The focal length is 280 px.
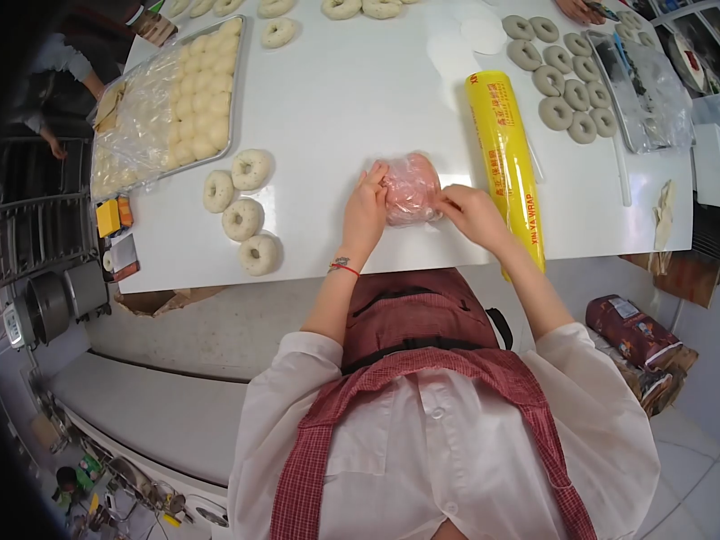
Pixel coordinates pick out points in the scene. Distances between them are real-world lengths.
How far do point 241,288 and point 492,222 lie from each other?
134.2cm

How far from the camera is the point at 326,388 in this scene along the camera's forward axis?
30.7cm

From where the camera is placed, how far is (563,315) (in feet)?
1.002

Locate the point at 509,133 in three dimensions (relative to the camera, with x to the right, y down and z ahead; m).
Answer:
(0.257, -0.248, 0.396)

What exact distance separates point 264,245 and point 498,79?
55.3 centimetres

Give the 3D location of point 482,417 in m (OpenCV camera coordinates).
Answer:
(0.091, 0.116, 0.177)

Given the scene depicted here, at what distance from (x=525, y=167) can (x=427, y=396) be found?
0.432 m

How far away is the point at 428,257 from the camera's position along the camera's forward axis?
576 millimetres

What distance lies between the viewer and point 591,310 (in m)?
1.297

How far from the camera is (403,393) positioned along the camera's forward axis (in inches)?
9.55

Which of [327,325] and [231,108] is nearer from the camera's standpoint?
[327,325]

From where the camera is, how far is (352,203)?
0.434 m

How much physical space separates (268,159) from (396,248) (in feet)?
1.054

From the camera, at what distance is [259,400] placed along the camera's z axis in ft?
0.946

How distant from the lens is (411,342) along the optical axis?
0.380 metres

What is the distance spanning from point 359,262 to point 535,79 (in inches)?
22.71

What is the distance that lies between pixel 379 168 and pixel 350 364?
1.036ft

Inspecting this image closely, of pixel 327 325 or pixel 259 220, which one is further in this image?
pixel 259 220

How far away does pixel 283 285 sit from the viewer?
1390mm

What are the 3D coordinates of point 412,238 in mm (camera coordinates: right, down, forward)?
(108, -64, 559)
